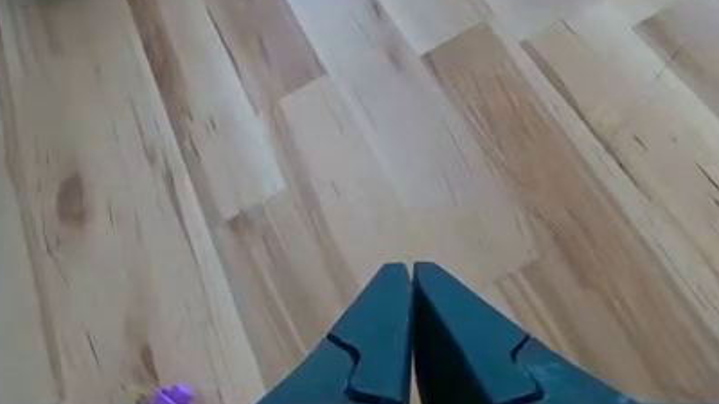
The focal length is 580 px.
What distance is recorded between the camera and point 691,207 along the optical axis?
232 mm

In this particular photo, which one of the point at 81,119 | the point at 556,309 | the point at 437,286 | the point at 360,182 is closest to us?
the point at 437,286

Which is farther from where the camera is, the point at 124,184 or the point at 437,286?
the point at 124,184

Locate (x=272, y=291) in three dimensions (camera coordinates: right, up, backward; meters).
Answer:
(-0.039, -0.040, -0.262)

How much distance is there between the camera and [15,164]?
1.090 feet

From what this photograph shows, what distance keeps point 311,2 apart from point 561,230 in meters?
0.186

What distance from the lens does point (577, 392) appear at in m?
0.062

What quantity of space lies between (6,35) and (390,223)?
0.301 meters

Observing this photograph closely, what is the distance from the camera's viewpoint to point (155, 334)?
0.268 metres

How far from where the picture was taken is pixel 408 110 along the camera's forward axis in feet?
0.925

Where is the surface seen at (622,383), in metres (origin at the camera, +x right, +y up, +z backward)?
(0.096, -0.066, -0.214)

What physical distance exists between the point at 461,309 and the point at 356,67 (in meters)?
0.232

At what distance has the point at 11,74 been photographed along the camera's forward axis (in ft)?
1.195

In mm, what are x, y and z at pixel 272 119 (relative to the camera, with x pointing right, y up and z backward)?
(-45, 43, -300)

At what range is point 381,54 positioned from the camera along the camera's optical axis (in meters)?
0.299

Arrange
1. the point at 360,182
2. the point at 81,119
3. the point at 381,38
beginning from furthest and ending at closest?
the point at 81,119 > the point at 381,38 > the point at 360,182

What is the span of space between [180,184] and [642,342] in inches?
8.72

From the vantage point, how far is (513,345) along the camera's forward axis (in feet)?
0.240

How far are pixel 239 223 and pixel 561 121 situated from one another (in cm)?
15.6

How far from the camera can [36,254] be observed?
303mm

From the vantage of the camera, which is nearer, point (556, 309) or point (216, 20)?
point (556, 309)

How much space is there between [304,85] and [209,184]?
0.071 metres
